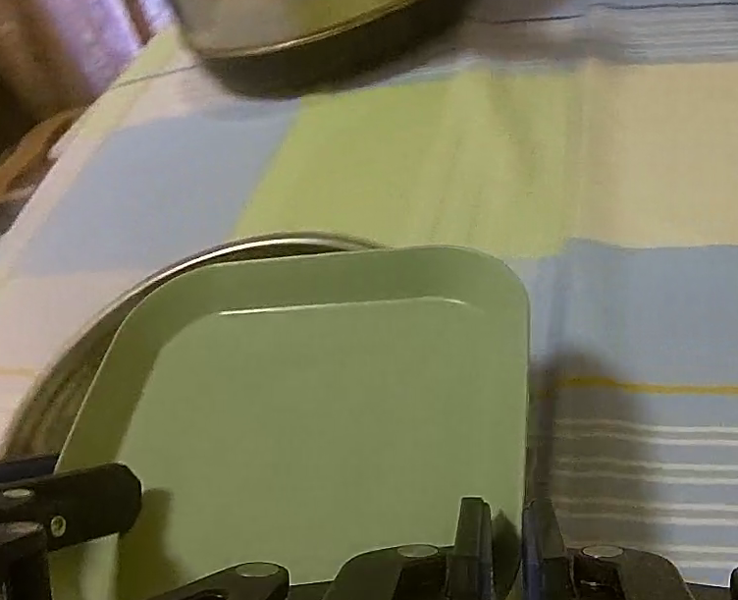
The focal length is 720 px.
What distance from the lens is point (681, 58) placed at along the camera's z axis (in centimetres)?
36.2

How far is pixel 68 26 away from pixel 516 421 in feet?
6.362

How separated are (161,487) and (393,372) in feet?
0.233

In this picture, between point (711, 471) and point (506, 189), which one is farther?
point (506, 189)

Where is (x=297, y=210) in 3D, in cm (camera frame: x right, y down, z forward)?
(-3.7, -4.6, 37.8)

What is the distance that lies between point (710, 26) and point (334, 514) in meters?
0.361

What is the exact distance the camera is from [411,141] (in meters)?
0.386

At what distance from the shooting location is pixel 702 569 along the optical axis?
19.0 cm

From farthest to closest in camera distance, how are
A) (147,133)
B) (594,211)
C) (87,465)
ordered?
(147,133), (594,211), (87,465)

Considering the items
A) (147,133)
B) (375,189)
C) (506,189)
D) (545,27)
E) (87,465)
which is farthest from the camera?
(147,133)

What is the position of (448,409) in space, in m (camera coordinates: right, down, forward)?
(0.020, 0.027, 0.181)

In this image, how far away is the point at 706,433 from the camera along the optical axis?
8.61 inches

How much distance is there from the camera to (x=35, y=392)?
0.981ft

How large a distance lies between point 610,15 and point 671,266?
0.733ft

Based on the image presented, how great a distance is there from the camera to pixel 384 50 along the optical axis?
441 millimetres

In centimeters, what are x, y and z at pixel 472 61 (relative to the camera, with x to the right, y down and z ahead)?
(5.9, -14.5, 42.5)

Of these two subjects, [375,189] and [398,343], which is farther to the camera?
[375,189]

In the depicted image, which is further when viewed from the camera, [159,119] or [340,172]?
[159,119]

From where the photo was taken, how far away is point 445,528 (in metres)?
0.158

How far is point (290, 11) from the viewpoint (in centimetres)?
42.1

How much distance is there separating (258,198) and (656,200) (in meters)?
0.209

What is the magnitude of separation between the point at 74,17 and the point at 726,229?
1853 mm

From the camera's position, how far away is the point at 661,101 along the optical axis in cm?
34.3
